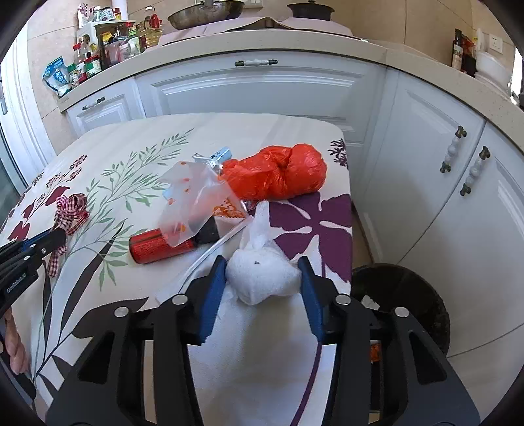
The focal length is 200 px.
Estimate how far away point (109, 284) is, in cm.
12.4
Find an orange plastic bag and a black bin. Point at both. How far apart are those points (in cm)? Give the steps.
Orange plastic bag: at (279, 172), depth ≈ 16.1 cm
Black bin: at (393, 286), depth ≈ 31.4 cm
Difference across the image ≈ 29.9 cm
Depth difference = 31.4 - 16.1 = 15.3 cm
Distance = sqrt(difference across the image^2 + depth difference^2) = sqrt(29.9^2 + 15.3^2) = 33.6 cm
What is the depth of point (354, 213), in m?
0.892
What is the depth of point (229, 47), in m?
0.406
